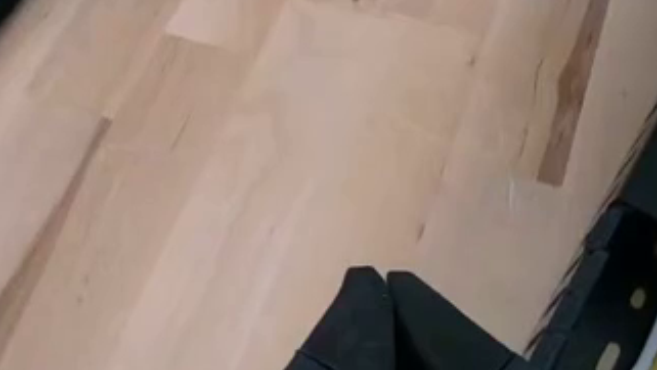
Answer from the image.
**Does the surface at column 477, row 301 sit beyond the 37 cm mark from the camera? Yes or no?**
No.

**For the surface at column 361, row 350 and the surface at column 33, row 348, which is farther from the camera? Tell me briefly.**
Looks like the surface at column 33, row 348.

**the surface at column 633, row 178 vs the surface at column 418, row 289, which is further away
Answer in a sentence.**
The surface at column 633, row 178 is further away.

**Where along the depth axis is the surface at column 533, row 15, counting from the camera? Tell me briefly.**
28.1 cm from the camera.

**distance camera the surface at column 72, row 207
Tell me briefly.**
25.2 cm, roughly.

